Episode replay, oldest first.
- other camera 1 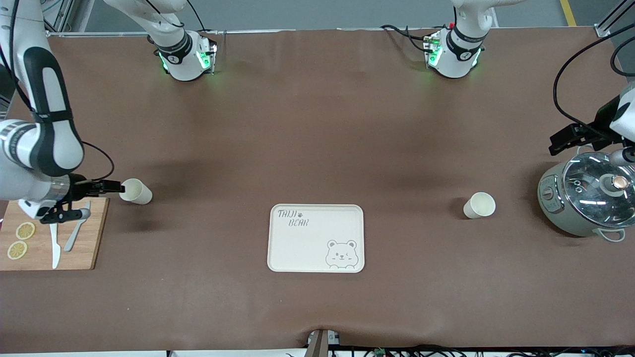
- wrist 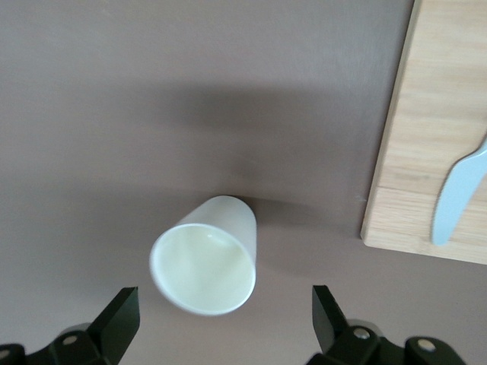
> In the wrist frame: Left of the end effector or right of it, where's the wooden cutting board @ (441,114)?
Right
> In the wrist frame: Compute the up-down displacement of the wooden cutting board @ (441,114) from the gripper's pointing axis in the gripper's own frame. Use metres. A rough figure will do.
0.10m up
